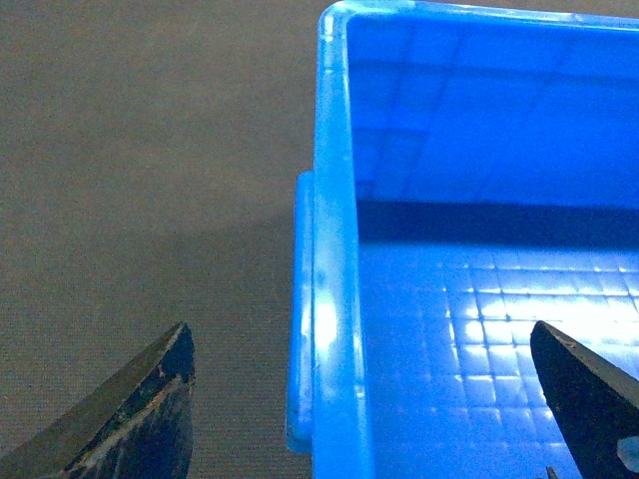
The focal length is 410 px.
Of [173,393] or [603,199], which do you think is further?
[603,199]

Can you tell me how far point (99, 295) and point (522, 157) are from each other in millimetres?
334

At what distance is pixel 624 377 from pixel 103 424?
0.10 m

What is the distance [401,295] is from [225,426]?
0.15 m

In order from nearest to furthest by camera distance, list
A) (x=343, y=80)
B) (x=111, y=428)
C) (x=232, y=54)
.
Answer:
(x=111, y=428) → (x=343, y=80) → (x=232, y=54)

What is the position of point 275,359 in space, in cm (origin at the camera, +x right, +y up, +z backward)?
(-3.7, -7.7, -27.9)

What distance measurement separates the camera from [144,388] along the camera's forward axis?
7.9cm

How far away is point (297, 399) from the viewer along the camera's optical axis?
11.6 centimetres

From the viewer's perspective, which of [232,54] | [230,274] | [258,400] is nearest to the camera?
[258,400]

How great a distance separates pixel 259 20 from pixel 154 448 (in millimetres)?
591

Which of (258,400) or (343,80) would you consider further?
(258,400)

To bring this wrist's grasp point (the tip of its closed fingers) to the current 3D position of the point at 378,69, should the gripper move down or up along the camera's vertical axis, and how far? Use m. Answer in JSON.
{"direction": "up", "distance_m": 0.130}

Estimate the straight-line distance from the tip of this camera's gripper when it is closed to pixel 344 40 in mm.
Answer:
172

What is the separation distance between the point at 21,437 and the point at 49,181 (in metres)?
0.22

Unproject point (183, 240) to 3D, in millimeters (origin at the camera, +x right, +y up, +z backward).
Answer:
(-119, 6, -329)

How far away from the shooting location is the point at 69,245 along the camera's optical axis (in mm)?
319

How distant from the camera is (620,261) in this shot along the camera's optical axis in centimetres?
34.4

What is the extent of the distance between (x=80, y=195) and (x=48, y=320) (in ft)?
0.39

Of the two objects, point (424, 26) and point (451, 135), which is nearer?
point (424, 26)

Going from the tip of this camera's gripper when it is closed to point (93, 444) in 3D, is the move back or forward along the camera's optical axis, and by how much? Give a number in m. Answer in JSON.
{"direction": "back", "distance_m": 0.032}

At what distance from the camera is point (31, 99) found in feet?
1.37

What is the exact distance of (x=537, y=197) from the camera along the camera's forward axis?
350mm

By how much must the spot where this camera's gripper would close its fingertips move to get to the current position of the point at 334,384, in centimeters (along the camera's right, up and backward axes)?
(-0.7, -1.5, -0.9)

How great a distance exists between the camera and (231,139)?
1.333ft

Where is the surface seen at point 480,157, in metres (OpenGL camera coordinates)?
(0.116, 0.069, -0.306)

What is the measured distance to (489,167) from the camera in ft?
1.04

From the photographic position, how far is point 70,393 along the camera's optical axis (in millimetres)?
257
